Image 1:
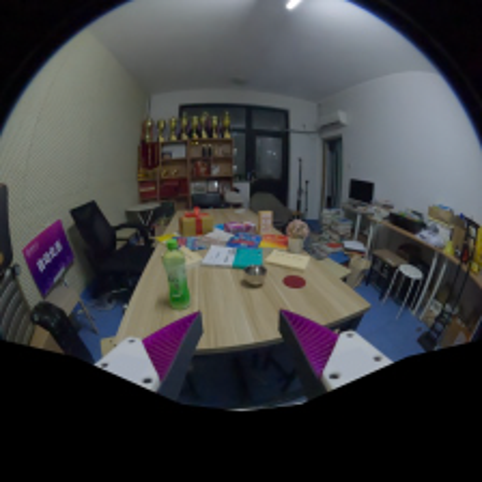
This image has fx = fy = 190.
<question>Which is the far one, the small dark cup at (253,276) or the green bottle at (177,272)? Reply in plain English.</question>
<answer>The small dark cup, it's more distant.</answer>
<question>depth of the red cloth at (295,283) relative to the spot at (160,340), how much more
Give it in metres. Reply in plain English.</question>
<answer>Around 0.60 meters, I think.</answer>
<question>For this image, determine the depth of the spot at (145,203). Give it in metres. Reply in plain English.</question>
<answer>Maybe 3.16 meters.</answer>
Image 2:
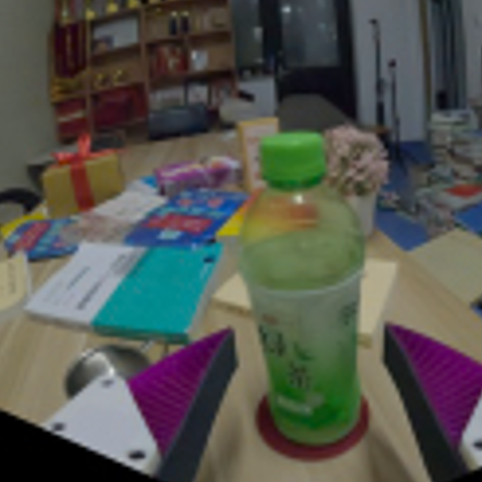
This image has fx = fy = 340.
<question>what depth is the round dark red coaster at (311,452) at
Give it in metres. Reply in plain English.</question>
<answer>About 0.22 meters.</answer>
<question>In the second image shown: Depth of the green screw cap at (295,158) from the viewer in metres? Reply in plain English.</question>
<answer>About 0.14 meters.</answer>
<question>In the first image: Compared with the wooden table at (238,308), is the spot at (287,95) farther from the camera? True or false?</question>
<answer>True</answer>
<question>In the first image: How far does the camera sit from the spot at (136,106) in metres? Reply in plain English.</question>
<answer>2.21 meters.</answer>
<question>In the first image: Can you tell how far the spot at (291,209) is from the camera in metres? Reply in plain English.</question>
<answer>4.21 meters from the camera.</answer>
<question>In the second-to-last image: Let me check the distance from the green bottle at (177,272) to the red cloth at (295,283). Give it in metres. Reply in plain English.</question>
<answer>roughly 0.44 meters</answer>
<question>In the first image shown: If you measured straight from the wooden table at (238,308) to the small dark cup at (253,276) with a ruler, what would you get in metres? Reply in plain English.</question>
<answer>Estimated: 0.14 meters.</answer>
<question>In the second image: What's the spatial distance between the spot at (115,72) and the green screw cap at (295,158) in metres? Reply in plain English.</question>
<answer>It comes to 3.31 meters.</answer>
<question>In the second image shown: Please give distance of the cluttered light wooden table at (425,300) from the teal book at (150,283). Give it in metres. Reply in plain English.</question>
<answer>Approximately 0.33 meters.</answer>
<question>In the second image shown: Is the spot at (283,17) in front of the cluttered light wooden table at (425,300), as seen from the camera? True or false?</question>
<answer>False</answer>
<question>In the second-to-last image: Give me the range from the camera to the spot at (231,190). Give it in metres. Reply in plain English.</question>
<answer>3.54 meters from the camera.</answer>
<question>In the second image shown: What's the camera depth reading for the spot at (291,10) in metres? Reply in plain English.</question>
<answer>I'd say 2.86 meters.</answer>
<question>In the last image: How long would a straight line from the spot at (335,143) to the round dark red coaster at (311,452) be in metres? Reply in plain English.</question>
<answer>Close to 0.38 meters.</answer>
